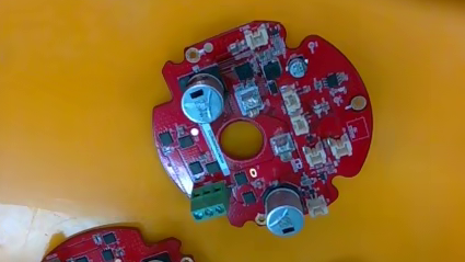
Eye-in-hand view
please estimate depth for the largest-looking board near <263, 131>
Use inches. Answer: 7.1
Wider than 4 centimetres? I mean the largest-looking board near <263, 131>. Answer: yes
